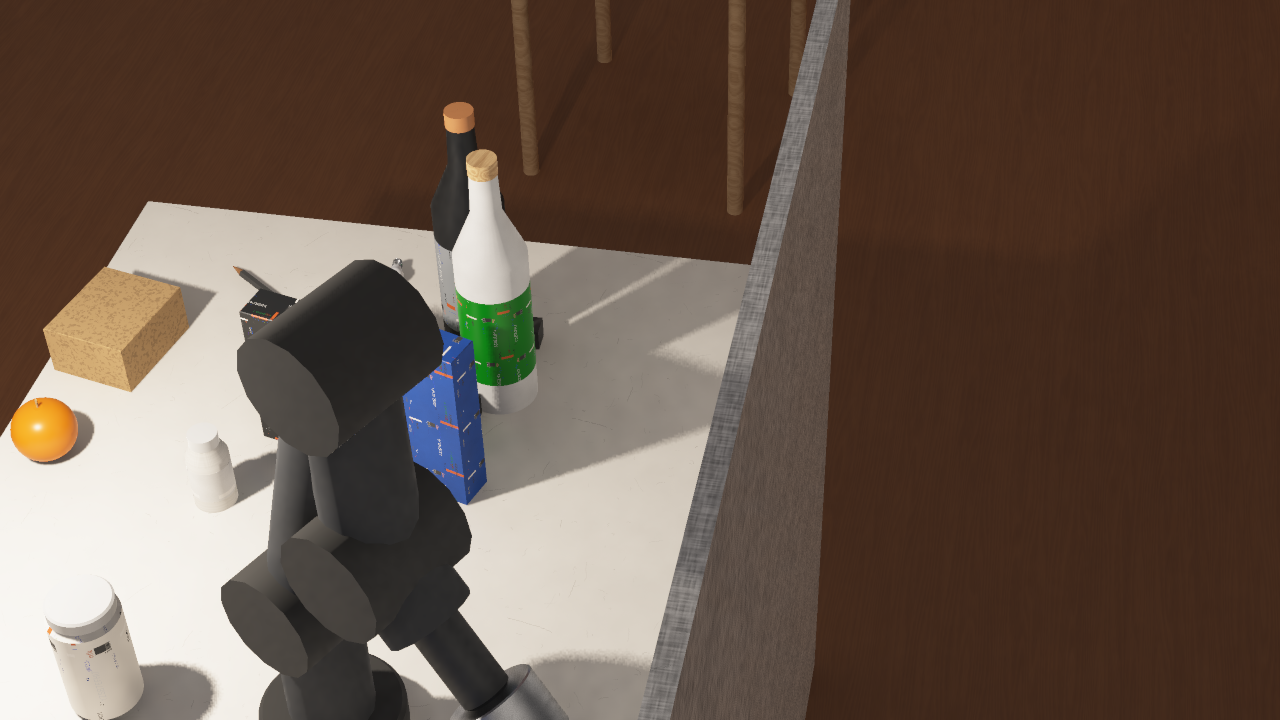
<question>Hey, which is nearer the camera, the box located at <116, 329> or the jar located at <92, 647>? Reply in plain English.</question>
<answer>The jar is closer to the camera.</answer>
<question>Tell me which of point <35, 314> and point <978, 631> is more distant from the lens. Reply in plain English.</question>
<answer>That's point <35, 314>.</answer>
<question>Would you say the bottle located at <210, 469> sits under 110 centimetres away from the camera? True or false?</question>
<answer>false</answer>
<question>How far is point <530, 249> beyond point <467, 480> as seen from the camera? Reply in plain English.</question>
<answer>Depth difference is 32 centimetres.</answer>
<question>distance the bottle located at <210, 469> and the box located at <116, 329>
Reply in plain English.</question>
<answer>Close to 25 centimetres.</answer>
